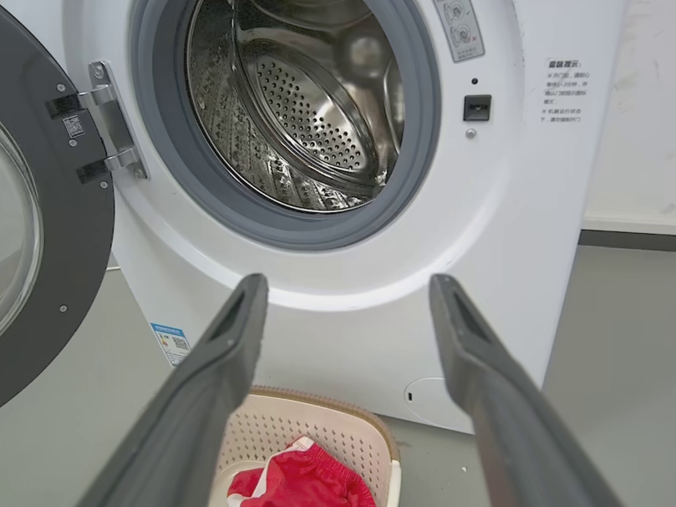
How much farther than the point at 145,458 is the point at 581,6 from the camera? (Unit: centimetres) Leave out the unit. 22.0
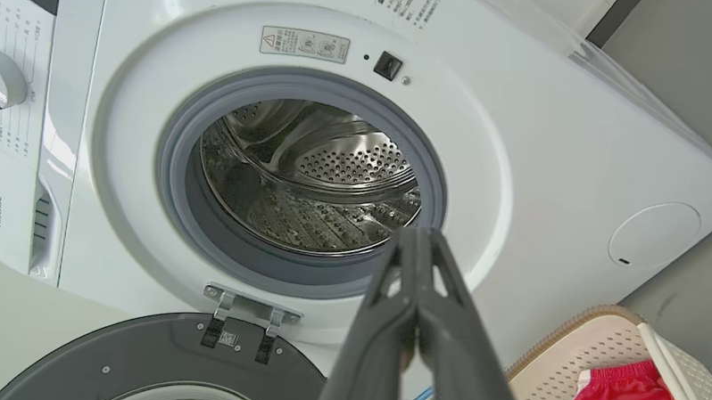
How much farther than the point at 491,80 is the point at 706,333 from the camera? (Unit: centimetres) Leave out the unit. 7.7
